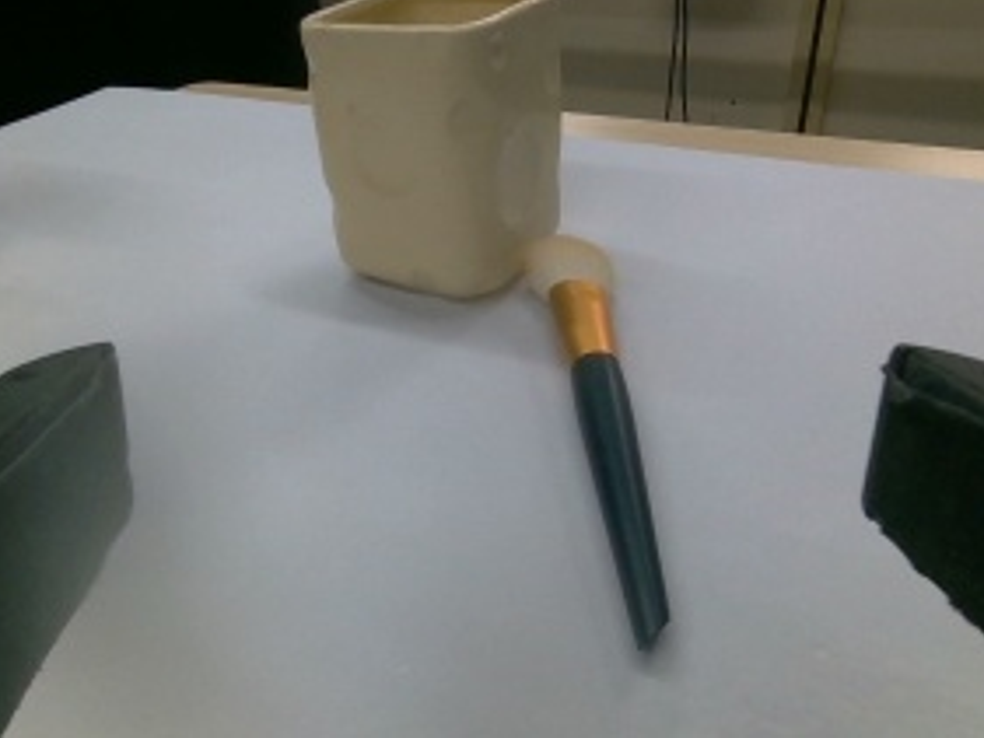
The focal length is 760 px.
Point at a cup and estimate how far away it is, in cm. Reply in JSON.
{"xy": [435, 54], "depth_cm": 25.3}
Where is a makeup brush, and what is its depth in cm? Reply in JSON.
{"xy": [569, 271], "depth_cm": 29.1}
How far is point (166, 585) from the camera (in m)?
0.202
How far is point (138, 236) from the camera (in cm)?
39.8
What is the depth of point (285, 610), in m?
0.192
